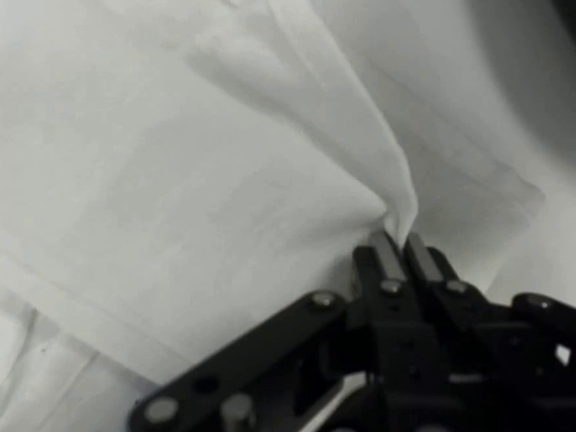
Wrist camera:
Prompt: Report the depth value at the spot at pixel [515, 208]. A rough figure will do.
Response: 187 millimeters

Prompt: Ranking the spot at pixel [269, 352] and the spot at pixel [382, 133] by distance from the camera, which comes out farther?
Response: The spot at pixel [382, 133]

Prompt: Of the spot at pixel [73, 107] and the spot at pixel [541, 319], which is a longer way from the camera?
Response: The spot at pixel [73, 107]

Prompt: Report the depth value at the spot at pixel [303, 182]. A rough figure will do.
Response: 174 millimeters

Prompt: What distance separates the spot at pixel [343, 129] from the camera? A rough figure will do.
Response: 169 millimeters

